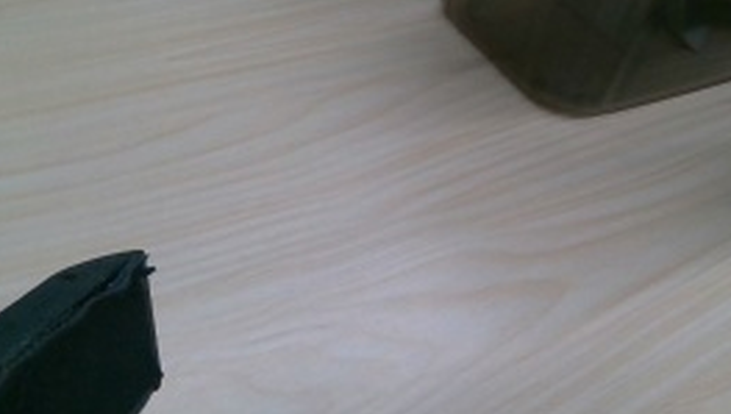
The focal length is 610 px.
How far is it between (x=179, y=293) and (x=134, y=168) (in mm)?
67

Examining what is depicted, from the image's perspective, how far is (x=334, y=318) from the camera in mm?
202

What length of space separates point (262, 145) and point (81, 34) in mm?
123

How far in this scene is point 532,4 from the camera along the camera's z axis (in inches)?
10.54

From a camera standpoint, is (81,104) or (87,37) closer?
(81,104)

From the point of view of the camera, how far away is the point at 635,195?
0.253 metres

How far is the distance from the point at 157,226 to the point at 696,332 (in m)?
0.199

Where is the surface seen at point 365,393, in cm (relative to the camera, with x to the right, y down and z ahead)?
(0.0, 5.8, 18.4)

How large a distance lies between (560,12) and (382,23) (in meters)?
0.109

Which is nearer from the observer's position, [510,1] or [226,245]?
[226,245]

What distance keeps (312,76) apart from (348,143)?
0.051 meters

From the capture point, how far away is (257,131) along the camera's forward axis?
10.46 inches

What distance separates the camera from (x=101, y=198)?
0.766 feet

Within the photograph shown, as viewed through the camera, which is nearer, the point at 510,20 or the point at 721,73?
the point at 510,20

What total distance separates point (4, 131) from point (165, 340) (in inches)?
5.06

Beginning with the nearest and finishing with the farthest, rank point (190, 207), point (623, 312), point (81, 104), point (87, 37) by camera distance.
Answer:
point (623, 312), point (190, 207), point (81, 104), point (87, 37)

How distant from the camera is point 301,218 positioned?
232mm

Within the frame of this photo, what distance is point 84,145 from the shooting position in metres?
0.253

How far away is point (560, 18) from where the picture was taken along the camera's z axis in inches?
10.06

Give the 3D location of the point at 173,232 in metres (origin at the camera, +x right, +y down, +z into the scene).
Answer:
(-0.070, 0.009, 0.224)

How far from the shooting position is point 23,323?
7.0 centimetres

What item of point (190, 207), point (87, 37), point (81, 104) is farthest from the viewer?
point (87, 37)

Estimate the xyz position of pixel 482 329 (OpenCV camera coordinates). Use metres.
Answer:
(0.040, 0.042, 0.202)
